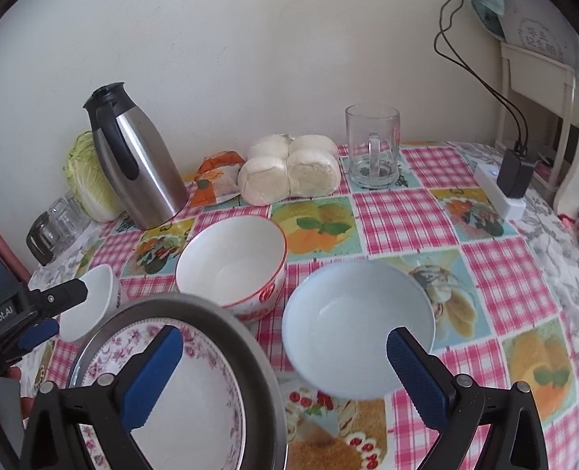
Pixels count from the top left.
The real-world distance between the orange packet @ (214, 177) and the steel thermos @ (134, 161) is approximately 0.137 metres.
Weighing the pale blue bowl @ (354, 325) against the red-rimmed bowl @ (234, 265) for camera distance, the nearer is the pale blue bowl.
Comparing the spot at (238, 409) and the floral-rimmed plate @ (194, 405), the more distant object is the floral-rimmed plate @ (194, 405).
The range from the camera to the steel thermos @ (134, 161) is 0.287 metres.
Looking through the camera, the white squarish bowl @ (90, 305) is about 0.257 metres away.
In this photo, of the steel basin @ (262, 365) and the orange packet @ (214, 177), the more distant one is the orange packet.
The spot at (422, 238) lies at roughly 0.267 metres from the camera.
